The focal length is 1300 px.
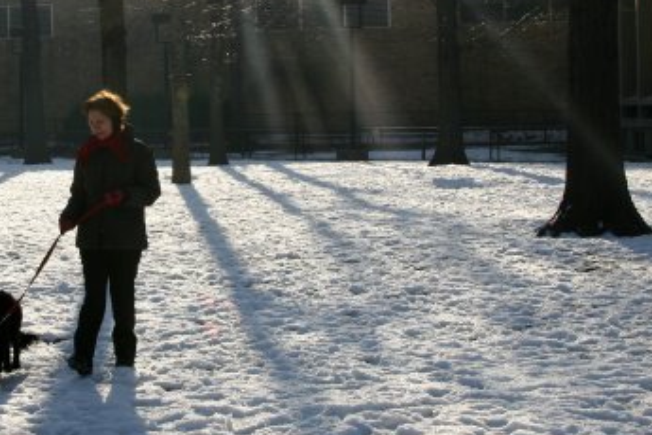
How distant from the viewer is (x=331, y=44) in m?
45.6

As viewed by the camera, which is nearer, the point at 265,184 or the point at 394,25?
the point at 265,184

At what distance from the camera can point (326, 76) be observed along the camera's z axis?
151 ft

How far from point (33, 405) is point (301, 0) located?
3901 cm

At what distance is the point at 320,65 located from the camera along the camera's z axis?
45900mm

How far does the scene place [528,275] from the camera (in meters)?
11.4

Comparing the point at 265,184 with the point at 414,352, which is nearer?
the point at 414,352

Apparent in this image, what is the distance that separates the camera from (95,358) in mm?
8077

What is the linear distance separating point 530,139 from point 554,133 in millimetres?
3065

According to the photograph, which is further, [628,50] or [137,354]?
[628,50]

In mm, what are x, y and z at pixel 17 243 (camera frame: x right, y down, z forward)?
(-3395, 289, 14155)

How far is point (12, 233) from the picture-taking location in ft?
49.9

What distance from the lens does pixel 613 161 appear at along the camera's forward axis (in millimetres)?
14076

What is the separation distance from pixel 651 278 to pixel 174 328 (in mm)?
4234

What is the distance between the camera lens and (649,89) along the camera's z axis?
3652 cm

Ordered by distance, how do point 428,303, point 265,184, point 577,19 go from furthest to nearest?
1. point 265,184
2. point 577,19
3. point 428,303

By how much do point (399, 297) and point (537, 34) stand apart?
35.9 meters

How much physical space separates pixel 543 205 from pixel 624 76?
852 inches

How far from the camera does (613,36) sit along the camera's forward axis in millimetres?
14027

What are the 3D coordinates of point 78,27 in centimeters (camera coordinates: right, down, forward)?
(-900, -692, 4662)

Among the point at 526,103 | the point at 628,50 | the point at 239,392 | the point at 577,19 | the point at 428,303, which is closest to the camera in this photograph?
the point at 239,392

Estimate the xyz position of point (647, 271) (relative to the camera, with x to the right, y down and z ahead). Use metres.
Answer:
(2.72, 0.45, 11.54)

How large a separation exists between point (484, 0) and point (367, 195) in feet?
84.5
